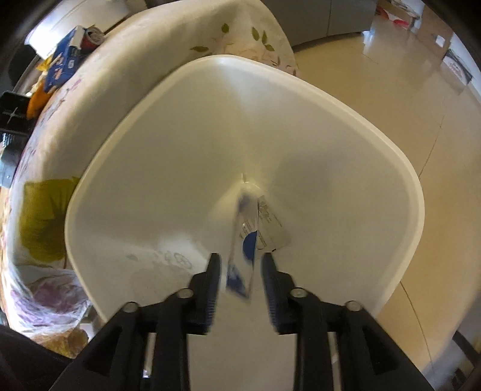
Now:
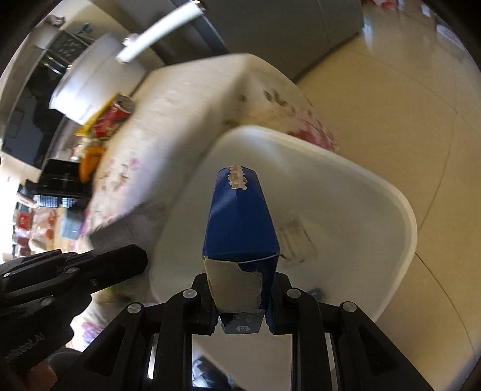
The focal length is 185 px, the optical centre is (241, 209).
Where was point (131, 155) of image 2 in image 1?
[78, 78]
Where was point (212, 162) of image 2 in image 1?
[167, 89]
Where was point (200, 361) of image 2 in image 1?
hidden
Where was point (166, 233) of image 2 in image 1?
[92, 174]
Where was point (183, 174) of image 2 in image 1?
[126, 95]
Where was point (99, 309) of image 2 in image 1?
[18, 273]
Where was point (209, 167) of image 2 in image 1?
[161, 95]
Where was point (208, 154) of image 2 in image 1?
[164, 78]
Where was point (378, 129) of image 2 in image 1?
hidden
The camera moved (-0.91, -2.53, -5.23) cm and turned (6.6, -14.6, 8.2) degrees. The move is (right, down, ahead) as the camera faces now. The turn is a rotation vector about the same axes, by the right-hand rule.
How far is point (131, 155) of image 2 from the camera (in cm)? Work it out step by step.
Same point in image 1: (78, 78)
Lens distortion: too large to triangulate
Depth ≈ 19.0 cm
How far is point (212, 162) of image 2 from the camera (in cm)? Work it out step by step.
Same point in image 1: (167, 89)
Lens distortion: too large to triangulate
Depth ≈ 19.7 cm
